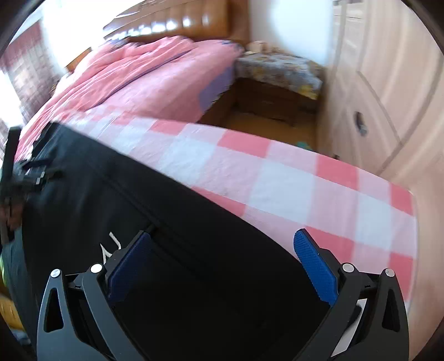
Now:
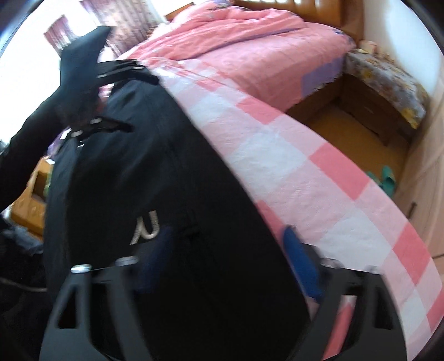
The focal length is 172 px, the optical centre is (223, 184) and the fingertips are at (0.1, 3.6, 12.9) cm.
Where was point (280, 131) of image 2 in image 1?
[189, 135]
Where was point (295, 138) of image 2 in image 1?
[202, 135]
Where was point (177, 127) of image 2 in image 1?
[108, 159]
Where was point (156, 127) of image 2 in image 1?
[89, 166]
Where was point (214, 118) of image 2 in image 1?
[135, 144]
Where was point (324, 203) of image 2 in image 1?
[241, 168]
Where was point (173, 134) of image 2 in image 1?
[106, 166]
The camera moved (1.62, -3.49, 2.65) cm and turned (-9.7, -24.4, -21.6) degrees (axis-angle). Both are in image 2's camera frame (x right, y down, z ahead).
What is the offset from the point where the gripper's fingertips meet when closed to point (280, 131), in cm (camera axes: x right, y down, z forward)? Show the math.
Same point in image 1: (189, 135)
Lens distortion: small
With the camera's turn undone = (189, 135) rotated by (9.7, 24.4, 21.6) degrees = (291, 104)
Shift in y = 104 - 131 = -27 px
Pixels from centre = 104 - 184 = -80 px
Depth = (focal length * move down - pixels from centre * move ahead) / shift = (172 * (-3.49) - (-80) * 2.65) / (-27) = (-600.28 - (-212)) / (-27) = -388.28 / (-27) = 14.4 cm
Right of the camera: about 5.1 cm
Down from the camera: about -4.8 cm
Offset = (right, down, depth) - fingertips = (5.1, -4.8, 14.4) - (0.1, 3.6, 12.9) = (5.0, -8.4, 1.5) cm
Would closing now pinch that exact spot? no
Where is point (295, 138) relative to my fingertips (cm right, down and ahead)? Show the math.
Same point in image 1: (202, 135)
Lens distortion: too large to triangulate
Depth by eye: about 14.5 cm
Right of the camera: about 6.7 cm
Down from the camera: about -4.3 cm
Offset = (right, down, depth) - fingertips = (6.7, -4.3, 14.5) - (0.1, 3.6, 12.9) = (6.6, -7.9, 1.6) cm
Would closing now pinch that exact spot? no
